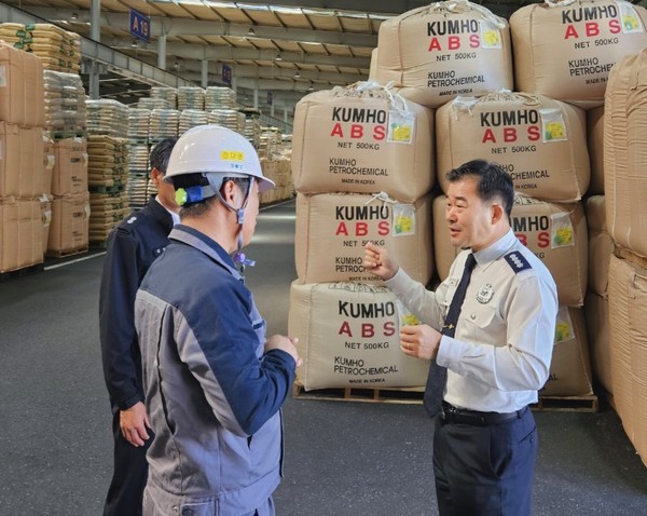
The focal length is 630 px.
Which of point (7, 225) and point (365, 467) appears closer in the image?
point (365, 467)

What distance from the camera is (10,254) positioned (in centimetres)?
722

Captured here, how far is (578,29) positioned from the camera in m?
3.76

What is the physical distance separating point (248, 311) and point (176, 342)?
6.5 inches

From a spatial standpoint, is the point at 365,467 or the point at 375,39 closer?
the point at 365,467

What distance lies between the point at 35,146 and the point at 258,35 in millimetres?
12104

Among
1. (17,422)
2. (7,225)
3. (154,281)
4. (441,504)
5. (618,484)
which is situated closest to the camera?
(154,281)

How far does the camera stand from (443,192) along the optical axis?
13.8ft

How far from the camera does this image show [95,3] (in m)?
13.9

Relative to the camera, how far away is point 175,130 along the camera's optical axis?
1342 centimetres

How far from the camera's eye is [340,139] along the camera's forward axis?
12.5ft

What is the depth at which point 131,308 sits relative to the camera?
2127mm

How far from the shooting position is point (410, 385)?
4.00 m

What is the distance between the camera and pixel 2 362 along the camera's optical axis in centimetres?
462

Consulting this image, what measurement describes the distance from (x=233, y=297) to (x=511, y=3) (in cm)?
1394

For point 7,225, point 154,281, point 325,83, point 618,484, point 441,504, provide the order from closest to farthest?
point 154,281 → point 441,504 → point 618,484 → point 7,225 → point 325,83

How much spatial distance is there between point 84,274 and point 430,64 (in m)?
5.80

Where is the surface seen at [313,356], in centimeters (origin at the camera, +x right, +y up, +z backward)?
(-7, -63, -402)

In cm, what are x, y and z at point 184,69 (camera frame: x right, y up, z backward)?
(-553, 751, -2509)

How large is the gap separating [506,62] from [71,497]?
11.3 feet

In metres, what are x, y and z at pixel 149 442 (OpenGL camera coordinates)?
(-0.60, -0.64, -2.18)

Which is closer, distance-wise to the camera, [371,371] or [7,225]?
[371,371]

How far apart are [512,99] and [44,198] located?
6.35 m
